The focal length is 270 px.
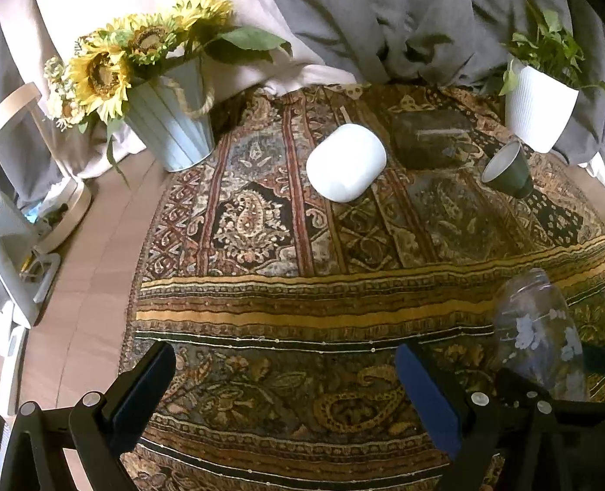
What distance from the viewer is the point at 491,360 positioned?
158 millimetres

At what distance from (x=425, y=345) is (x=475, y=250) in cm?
11.3

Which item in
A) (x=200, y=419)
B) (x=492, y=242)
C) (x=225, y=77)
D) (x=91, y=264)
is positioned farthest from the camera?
(x=225, y=77)

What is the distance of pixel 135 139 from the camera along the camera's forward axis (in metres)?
0.467

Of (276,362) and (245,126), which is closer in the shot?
(276,362)

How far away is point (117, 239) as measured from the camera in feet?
1.022

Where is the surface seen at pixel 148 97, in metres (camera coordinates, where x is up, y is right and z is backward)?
(0.194, -0.190, -0.262)

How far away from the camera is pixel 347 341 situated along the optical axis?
192 mm

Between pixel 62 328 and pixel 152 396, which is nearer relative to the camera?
pixel 152 396

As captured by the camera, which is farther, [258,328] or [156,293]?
[156,293]

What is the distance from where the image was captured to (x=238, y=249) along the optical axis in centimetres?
26.1

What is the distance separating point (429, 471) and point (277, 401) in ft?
0.415

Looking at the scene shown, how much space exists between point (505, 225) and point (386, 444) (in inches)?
9.85

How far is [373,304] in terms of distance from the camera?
20.7cm

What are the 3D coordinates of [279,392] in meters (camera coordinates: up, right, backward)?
(-0.107, -0.015, -0.173)

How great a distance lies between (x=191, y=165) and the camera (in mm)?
381

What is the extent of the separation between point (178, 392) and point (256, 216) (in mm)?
195

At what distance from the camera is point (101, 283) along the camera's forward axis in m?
0.266

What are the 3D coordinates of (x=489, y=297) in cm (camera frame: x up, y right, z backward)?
(-4.2, 16.6, -19.1)

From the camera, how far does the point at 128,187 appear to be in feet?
1.296

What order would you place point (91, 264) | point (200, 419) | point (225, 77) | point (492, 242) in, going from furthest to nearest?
point (225, 77) > point (91, 264) > point (492, 242) > point (200, 419)

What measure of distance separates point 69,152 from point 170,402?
618mm

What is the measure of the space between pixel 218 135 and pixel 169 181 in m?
0.130
